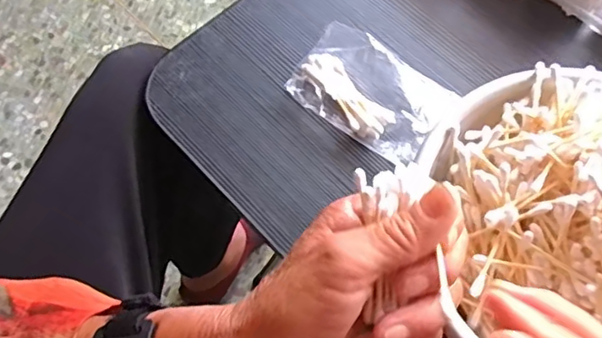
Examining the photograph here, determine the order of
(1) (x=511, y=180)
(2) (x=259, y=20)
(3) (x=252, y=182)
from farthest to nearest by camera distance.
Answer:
(2) (x=259, y=20) > (3) (x=252, y=182) > (1) (x=511, y=180)

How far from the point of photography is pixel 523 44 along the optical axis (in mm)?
440

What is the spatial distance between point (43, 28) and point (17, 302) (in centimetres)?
86.7

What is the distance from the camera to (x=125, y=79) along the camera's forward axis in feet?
1.385

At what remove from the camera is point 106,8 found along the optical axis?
1.055 m

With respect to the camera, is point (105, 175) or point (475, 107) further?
point (105, 175)

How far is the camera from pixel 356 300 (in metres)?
0.242

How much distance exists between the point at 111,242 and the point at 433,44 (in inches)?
10.98

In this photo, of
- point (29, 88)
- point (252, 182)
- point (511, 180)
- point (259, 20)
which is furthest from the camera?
point (29, 88)

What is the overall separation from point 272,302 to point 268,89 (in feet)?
0.690

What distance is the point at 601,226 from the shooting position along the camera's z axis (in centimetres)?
28.5

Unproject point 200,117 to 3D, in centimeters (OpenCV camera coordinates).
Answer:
(-7.3, -3.7, 41.1)

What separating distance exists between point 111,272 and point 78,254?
2.7cm

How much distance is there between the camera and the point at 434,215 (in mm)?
242

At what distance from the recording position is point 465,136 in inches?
13.15

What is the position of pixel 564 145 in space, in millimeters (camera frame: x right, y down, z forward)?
(141, -12, 304)

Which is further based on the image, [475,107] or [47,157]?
[47,157]

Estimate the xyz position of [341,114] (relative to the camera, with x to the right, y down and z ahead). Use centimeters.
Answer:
(2.8, -3.8, 39.5)

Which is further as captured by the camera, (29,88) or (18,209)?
(29,88)

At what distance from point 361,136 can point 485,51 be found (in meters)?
0.131

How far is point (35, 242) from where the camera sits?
0.399 metres

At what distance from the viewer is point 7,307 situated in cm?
31.1

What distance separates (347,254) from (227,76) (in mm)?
229
